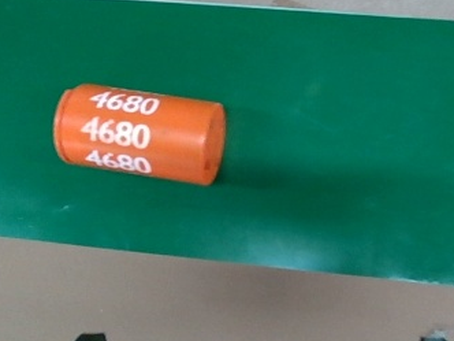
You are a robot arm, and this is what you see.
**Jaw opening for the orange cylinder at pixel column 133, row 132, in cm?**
4.4

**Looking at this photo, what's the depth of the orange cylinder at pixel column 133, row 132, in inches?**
10.9

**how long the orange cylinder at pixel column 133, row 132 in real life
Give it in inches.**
3.5

